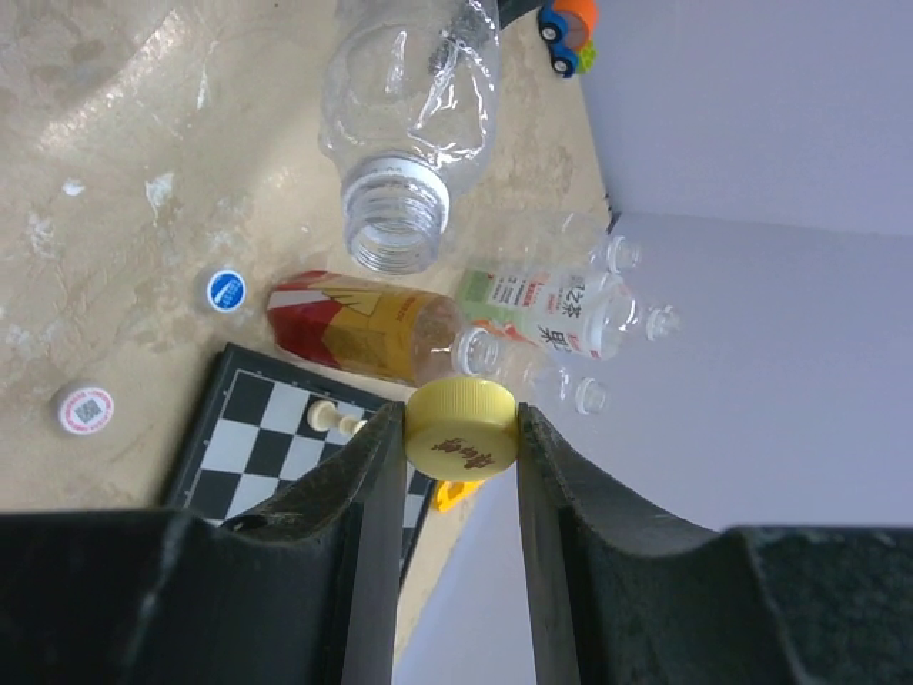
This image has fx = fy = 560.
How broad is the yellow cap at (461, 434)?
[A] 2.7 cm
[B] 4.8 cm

[A] 2.7 cm

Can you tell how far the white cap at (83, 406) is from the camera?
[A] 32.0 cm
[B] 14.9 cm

[A] 32.0 cm

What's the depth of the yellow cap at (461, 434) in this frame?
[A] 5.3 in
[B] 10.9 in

[A] 5.3 in

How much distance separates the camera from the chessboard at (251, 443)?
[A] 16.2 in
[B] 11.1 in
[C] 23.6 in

[A] 16.2 in

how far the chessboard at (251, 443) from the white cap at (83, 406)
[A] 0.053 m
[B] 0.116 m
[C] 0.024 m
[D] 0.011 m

[B] 0.116 m

